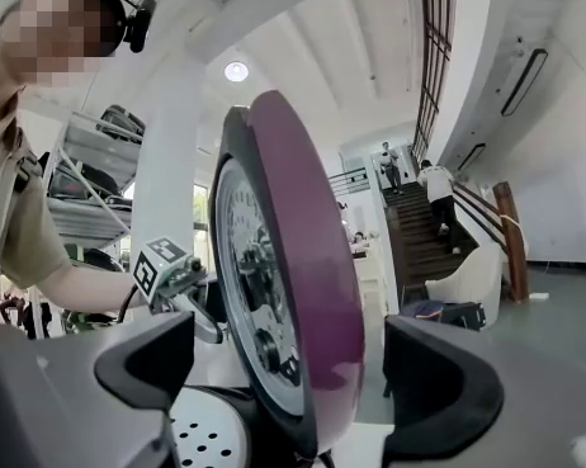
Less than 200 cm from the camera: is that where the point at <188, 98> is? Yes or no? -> yes
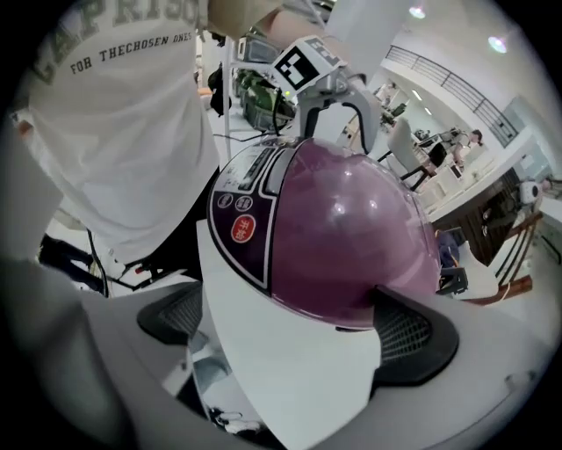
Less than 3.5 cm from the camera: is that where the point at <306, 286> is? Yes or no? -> no
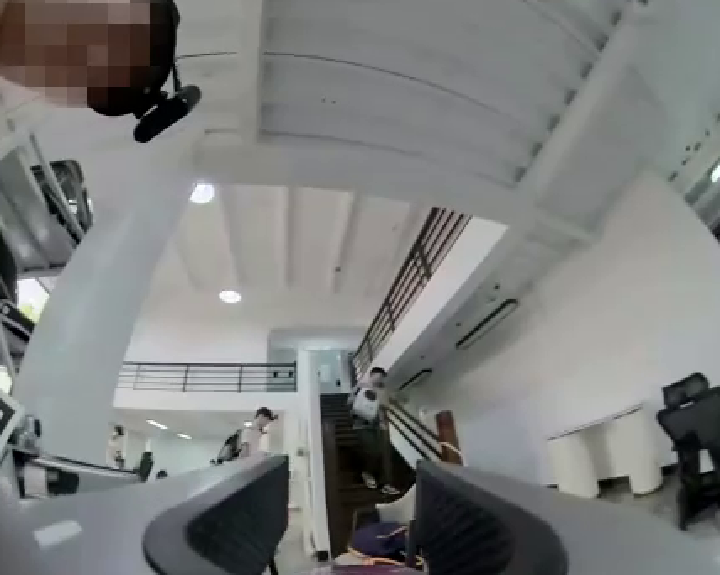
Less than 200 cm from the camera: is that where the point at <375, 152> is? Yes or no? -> yes
